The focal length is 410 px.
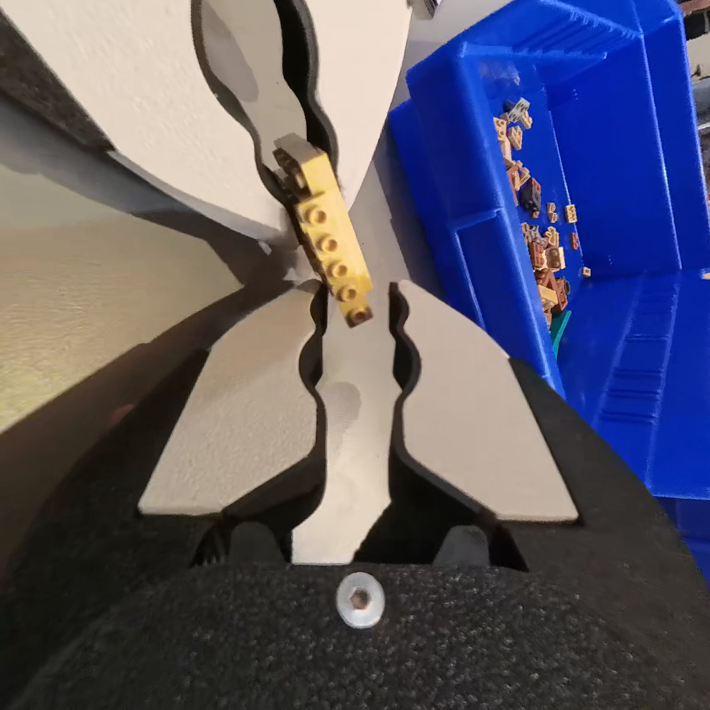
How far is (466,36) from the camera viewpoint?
0.439 ft

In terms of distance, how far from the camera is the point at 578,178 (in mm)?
370

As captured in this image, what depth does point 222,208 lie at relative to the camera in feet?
0.306

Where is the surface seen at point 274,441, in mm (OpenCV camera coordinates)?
(-14, 15, 76)

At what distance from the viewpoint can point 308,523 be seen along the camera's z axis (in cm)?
15.0

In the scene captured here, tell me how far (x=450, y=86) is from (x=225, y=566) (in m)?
0.164

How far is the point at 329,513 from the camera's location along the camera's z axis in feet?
0.517

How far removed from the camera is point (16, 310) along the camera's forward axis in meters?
0.091

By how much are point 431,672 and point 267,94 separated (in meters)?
0.161

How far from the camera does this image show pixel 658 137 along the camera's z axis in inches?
12.72

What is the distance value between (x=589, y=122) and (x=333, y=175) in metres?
0.366

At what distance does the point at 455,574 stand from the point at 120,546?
0.152 ft

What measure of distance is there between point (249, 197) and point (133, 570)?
7.5cm

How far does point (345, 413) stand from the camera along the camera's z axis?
0.539 ft

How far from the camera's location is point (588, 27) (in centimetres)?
18.9

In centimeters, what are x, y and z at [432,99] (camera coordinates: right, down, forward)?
(3.1, -10.0, 15.1)

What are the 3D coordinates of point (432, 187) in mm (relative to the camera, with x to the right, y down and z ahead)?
(36, -77, 180)
